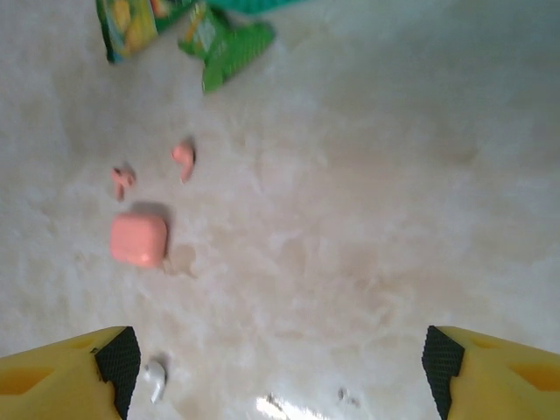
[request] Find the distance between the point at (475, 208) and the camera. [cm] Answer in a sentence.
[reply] From the lens, the point at (475, 208) is about 17.9 cm away.
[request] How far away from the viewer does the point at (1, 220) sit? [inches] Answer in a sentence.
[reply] Along the camera's viewing axis, the point at (1, 220) is 18.0 in out.
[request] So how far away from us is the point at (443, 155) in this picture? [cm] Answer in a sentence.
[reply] Along the camera's viewing axis, the point at (443, 155) is 18.9 cm out.
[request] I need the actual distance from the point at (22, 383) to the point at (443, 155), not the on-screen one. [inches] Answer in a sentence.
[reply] The Euclidean distance from the point at (22, 383) to the point at (443, 155) measures 7.8 in.
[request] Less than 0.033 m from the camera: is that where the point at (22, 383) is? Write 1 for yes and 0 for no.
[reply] 0
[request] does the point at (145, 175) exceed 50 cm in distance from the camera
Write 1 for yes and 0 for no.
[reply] 0
